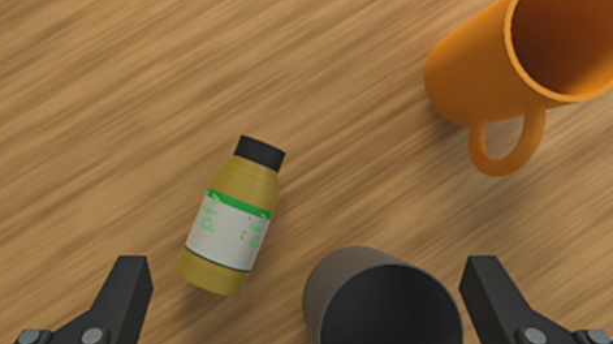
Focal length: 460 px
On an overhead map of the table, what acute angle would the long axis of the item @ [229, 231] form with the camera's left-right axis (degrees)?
68°
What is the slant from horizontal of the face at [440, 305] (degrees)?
90°
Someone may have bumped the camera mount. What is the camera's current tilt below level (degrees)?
82°
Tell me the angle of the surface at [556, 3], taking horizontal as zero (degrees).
90°
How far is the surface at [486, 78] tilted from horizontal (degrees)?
90°
